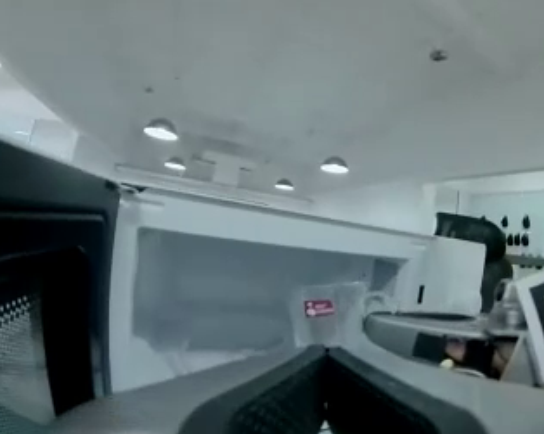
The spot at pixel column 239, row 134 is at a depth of 6.13 m.
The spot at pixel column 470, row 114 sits 3.04 m from the camera.
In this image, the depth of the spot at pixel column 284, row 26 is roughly 2.96 m.
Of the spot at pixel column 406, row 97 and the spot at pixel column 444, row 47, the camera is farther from the spot at pixel column 406, row 97.
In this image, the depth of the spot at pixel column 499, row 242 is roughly 0.75 m.
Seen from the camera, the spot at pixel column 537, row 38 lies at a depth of 1.67 m.
